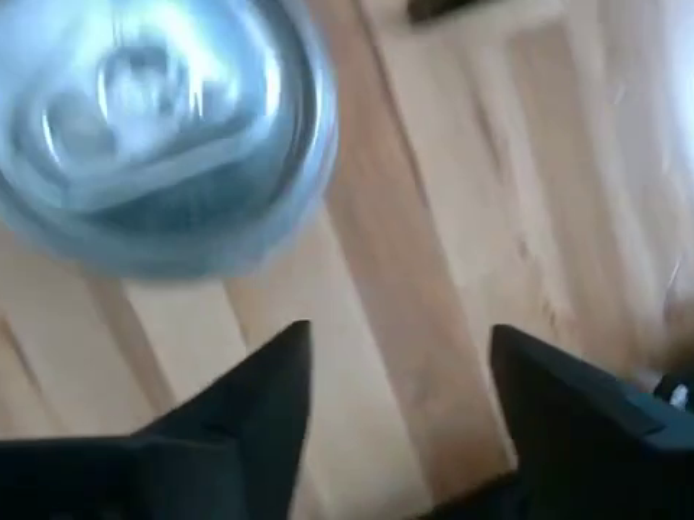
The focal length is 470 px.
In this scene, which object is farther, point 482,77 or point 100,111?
point 482,77

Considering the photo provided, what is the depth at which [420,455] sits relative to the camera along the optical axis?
0.738 feet

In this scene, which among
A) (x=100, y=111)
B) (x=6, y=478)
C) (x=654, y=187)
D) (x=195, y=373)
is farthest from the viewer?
(x=654, y=187)

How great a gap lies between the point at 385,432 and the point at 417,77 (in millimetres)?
162

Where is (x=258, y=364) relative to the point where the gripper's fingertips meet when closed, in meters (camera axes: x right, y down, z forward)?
(-0.031, 0.000, -0.027)

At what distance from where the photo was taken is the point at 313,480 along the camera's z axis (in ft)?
0.711

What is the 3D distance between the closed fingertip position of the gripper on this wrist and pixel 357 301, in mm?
100

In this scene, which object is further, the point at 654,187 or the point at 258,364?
the point at 654,187

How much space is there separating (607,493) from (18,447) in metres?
0.069

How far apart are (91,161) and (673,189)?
264 mm

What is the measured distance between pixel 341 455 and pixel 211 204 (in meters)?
0.128

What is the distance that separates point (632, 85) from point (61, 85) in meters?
0.244

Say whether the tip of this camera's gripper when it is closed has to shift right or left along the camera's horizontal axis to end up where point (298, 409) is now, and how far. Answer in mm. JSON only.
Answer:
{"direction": "left", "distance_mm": 25}

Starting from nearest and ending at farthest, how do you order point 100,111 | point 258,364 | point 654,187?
point 258,364 → point 100,111 → point 654,187

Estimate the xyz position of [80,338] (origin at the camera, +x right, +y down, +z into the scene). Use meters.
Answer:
(-0.106, 0.031, 0.191)

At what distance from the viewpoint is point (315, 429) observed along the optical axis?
0.701ft

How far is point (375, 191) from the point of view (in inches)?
7.98

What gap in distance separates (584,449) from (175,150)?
0.169 meters

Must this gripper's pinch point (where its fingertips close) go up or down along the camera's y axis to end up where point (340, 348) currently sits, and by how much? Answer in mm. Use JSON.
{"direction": "down", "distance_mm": 21}

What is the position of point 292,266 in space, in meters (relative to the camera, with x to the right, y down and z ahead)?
(-0.023, 0.003, 0.201)

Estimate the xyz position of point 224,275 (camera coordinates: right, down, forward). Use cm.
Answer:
(-5.0, 0.6, 19.7)

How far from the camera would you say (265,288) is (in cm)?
20.1

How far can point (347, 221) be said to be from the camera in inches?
7.97

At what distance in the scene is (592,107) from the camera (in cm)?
21.3

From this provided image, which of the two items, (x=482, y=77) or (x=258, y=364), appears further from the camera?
(x=482, y=77)

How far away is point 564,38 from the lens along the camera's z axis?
0.676 feet

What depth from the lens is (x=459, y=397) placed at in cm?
22.4
